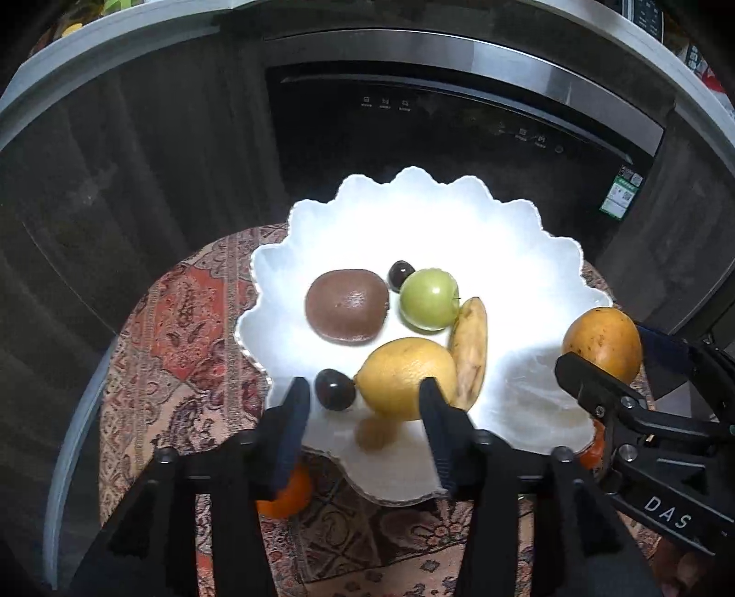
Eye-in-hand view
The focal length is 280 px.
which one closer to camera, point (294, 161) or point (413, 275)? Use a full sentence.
From the camera's viewpoint, the closer of point (294, 161) and point (413, 275) is point (413, 275).
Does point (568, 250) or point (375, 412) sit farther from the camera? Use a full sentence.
Ranking point (568, 250) and point (375, 412) by depth, the farther comes out as point (568, 250).
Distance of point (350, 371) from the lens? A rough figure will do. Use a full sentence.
In this image, the depth of point (350, 371) is roughly 21 cm.
